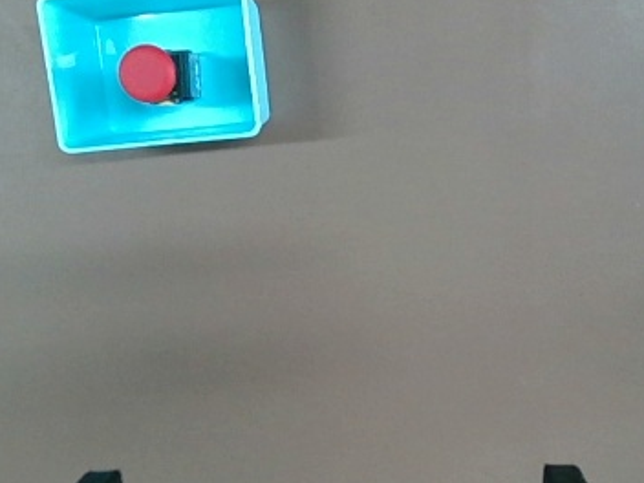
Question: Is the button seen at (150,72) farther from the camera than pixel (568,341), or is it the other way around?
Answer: Pixel (568,341), by depth.

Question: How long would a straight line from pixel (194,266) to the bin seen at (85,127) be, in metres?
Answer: Best guess: 0.137 meters.

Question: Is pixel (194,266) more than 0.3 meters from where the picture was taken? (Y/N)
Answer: Y

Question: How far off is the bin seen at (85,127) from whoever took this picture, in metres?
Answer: Roughly 0.536 meters from the viewpoint.

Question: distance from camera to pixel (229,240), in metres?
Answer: About 0.581 meters.

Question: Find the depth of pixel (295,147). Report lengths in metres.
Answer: Around 0.560 meters.

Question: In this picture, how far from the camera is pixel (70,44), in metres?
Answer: Roughly 0.522 meters from the viewpoint.

